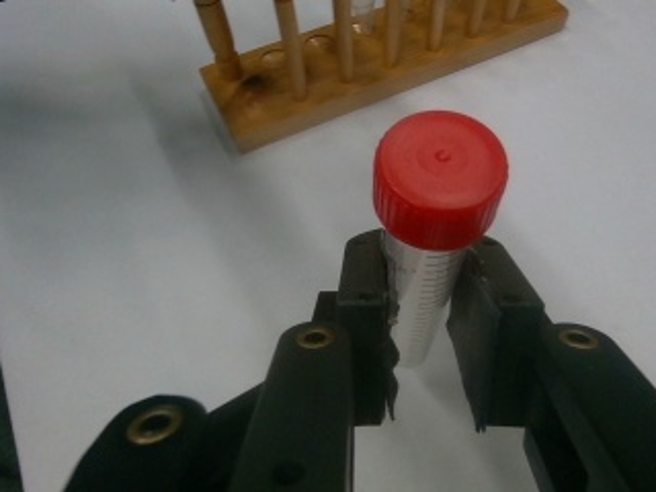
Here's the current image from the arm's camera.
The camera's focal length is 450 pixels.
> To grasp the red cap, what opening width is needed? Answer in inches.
0.7
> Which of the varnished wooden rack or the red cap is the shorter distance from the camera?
red cap
